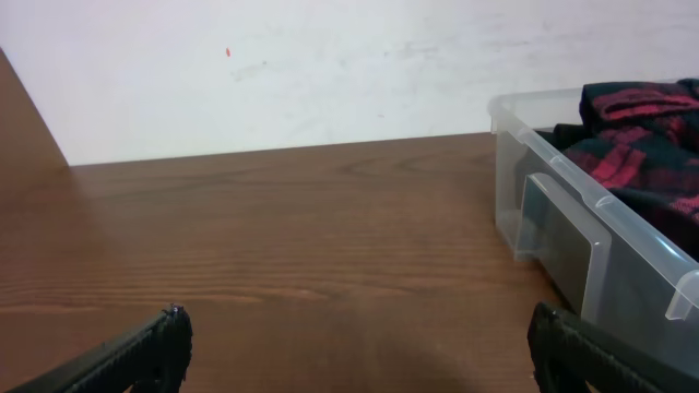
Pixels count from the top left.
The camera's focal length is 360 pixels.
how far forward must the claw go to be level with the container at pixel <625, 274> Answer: About 9.1 cm
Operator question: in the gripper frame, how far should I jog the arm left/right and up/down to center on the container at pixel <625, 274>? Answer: 15.7 cm to the right / 5.6 cm down
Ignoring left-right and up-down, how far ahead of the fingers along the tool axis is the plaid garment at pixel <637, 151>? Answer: About 15.1 cm
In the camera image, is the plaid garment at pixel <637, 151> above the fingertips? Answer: Yes
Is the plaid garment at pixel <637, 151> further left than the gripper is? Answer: No
